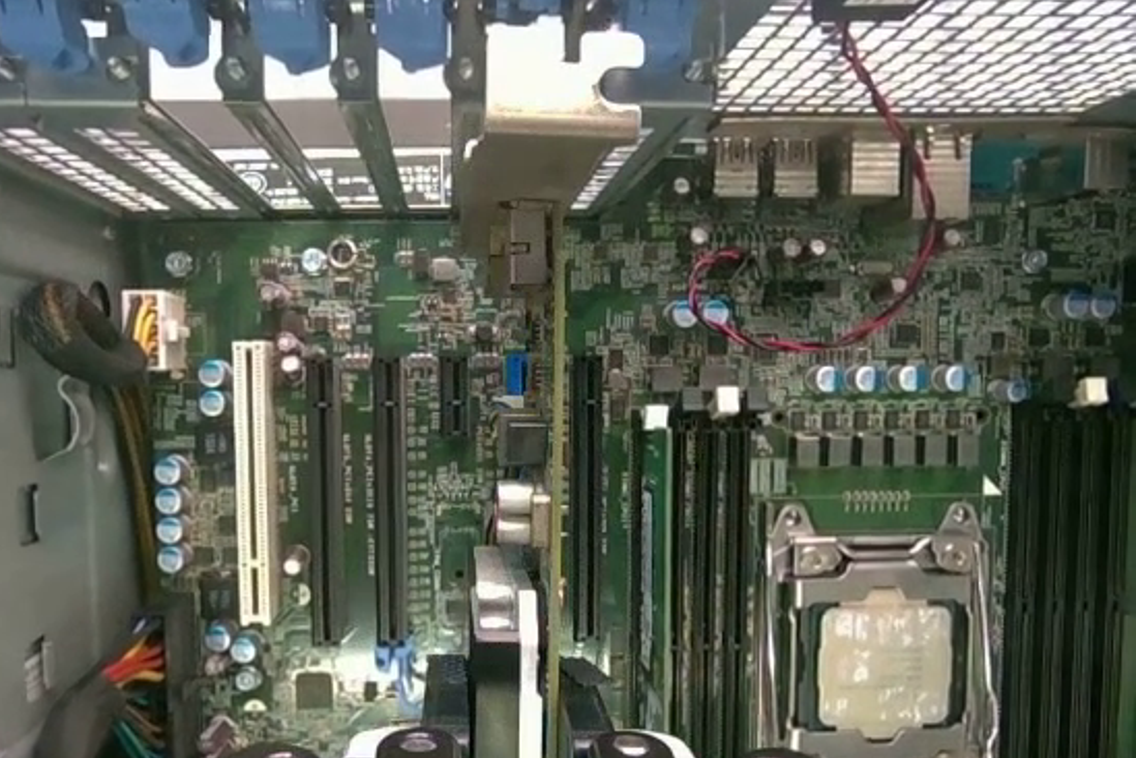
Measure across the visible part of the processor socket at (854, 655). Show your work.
Real size ≈ 7.4 cm
Endpoints: (762, 655), (988, 655)
Size in the image = 988 - 762 = 226 px
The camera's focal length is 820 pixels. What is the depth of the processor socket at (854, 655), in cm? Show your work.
Distance = focal length * real size / size in the image = 820 * 7.4 / 226 = 26.8 cm
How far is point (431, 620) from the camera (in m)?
0.260
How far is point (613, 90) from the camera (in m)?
0.144
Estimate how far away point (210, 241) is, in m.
0.251
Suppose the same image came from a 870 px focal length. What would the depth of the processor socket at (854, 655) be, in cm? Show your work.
Distance = focal length * real size / size in the image = 870 * 7.4 / 226 = 28.5 cm
